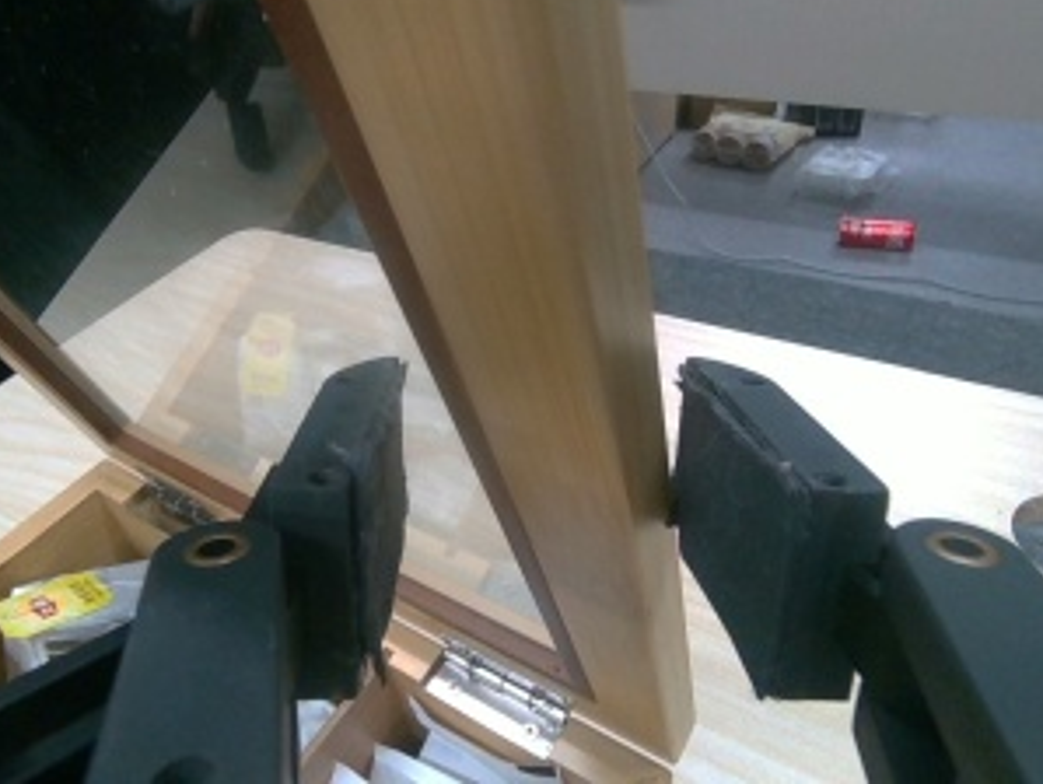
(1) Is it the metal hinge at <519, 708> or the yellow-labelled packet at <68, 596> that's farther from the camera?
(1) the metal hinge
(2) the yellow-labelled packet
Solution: 2
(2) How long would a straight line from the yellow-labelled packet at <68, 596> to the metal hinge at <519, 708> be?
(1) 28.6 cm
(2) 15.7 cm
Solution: 2
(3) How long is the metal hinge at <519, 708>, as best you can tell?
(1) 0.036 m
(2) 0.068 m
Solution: 1
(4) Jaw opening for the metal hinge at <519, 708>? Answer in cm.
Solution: 1.5 cm
